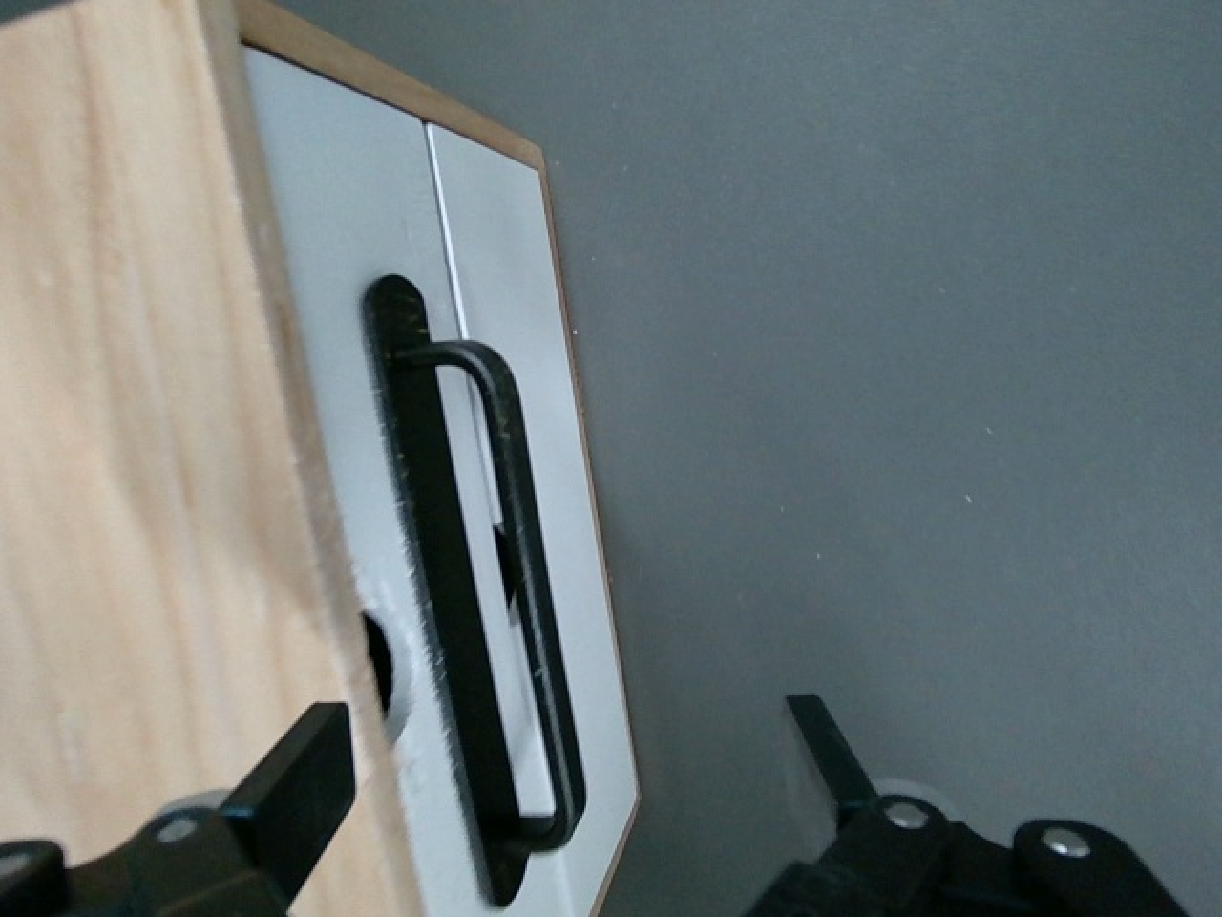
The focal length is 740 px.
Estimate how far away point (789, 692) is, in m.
0.383
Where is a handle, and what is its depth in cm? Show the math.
Location: (405, 354)
Edges: (429, 592), (547, 571)
Size in the image = √((547 − 429)² + (592 − 571)²) = 120 px
True size ≈ 3.6 cm
Distance from the camera = focal length × true size / size in the image = 740 × 3.6 / 120 = 22.2 cm
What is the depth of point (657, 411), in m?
0.369
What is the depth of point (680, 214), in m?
0.346
